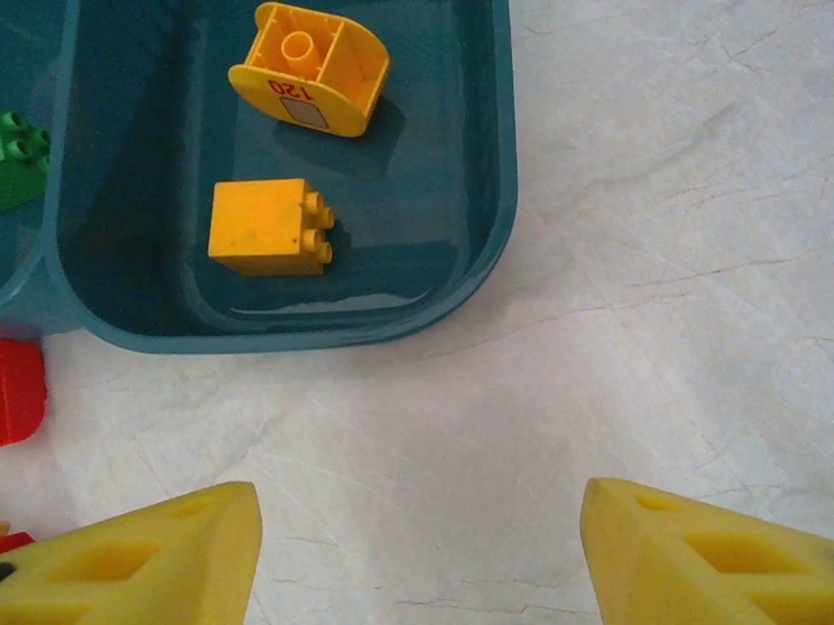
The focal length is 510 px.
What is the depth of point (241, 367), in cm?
23.1
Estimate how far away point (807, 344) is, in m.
0.195
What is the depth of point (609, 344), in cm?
20.7
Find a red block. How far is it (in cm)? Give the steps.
Pixel: (21, 358)
Opposite edges: (23, 343), (23, 439)
Size in the image = 439 − 343 = 96 px
Actual size ≈ 4.5 cm
Depth = focal length × actual size / size in the image = 510 × 4.5 / 96 = 23.9 cm
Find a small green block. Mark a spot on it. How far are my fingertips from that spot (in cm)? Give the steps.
Where the fingertips would meet: pixel (419, 507), depth ≈ 9.3 cm
Small green block: pixel (24, 143), depth ≈ 24.5 cm
Forward = object depth − fingertip depth = 24.5 − 9.3 = 15.2 cm
Right of the fingertips ≈ -18.8 cm
Down from the fingertips ≈ -11.7 cm
Straight-line distance = √(forward² + right² + down²) = √(15.2² + (-18.8)² + (-11.7)²) = 26.9 cm
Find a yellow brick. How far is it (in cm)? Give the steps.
Pixel: (270, 224)
Opposite edges: (212, 229), (333, 226)
Size in the image = √((333 − 212)² + (229 − 226)²) = 121 px
Actual size ≈ 5.0 cm
Depth = focal length × actual size / size in the image = 510 × 5.0 / 121 = 21.1 cm
